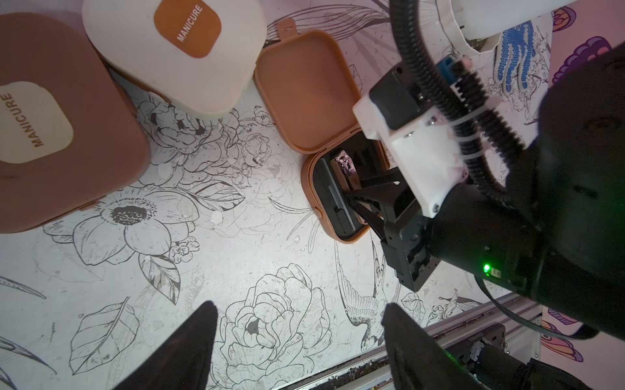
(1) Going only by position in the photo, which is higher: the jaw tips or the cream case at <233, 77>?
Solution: The cream case at <233, 77> is higher in the photo.
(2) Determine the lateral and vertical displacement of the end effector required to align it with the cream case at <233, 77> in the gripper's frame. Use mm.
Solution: It's 57 mm to the left and 85 mm up in the gripper's frame.
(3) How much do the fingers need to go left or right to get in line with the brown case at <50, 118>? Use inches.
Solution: Something like 6.1 in to the left.
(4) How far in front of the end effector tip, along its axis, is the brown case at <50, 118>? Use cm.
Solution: Approx. 7.8 cm.
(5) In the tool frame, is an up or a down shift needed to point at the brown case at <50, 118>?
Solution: In gripper coordinates, pointing straight at the brown case at <50, 118> requires the gripper to move up.
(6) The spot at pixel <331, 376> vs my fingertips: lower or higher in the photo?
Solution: In the photo, the spot at pixel <331, 376> appears lower than the fingertips.
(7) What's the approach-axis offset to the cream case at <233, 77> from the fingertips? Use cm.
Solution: Approximately 14.4 cm.
